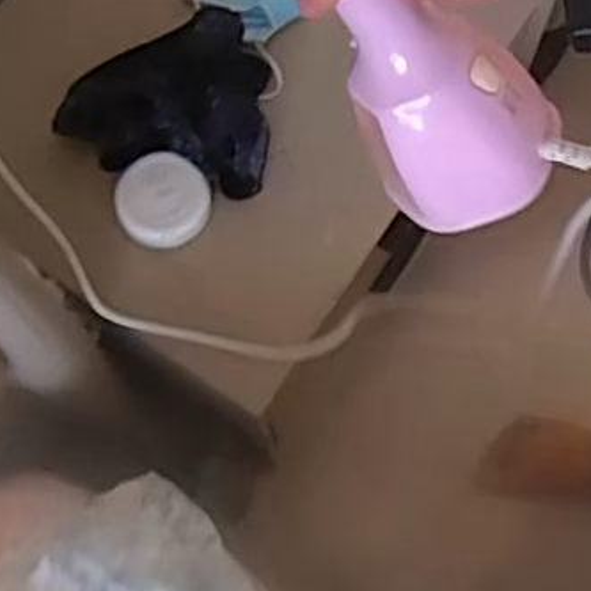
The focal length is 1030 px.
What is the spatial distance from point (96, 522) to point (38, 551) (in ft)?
0.13

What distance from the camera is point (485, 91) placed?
0.57 m

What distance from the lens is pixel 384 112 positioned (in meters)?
0.57

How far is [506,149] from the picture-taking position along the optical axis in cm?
59.0

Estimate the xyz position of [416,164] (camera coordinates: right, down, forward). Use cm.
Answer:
(6.9, -7.6, 59.4)

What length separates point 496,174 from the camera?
0.60m

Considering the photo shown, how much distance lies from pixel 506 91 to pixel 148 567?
14.21 inches

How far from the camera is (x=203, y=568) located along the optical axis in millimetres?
664

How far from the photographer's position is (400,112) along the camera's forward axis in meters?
0.57

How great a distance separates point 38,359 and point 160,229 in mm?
153

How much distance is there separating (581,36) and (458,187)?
173 millimetres

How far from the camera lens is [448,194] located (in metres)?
0.61

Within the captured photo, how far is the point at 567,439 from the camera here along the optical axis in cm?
121.6

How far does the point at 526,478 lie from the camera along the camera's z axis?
118.6 cm

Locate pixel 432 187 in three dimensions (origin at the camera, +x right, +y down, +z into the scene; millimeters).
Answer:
(80, -64, 608)

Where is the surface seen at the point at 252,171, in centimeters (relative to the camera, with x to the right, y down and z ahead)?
(-3.3, -9.7, 79.9)
